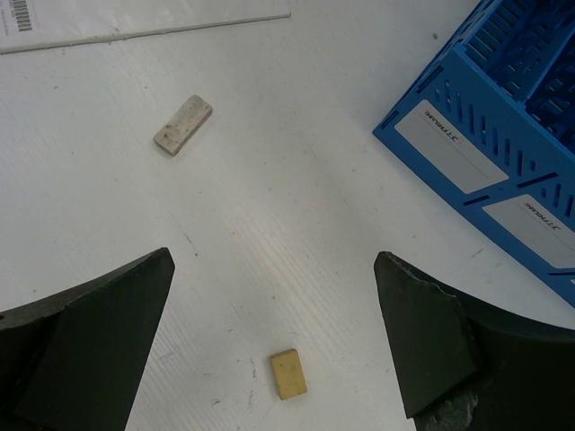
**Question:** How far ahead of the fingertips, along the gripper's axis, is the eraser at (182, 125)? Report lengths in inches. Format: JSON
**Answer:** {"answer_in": 6.5}

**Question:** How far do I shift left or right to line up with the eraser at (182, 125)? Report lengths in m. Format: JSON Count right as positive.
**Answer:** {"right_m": -0.083}

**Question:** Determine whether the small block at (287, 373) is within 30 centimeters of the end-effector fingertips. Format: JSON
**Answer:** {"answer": true}

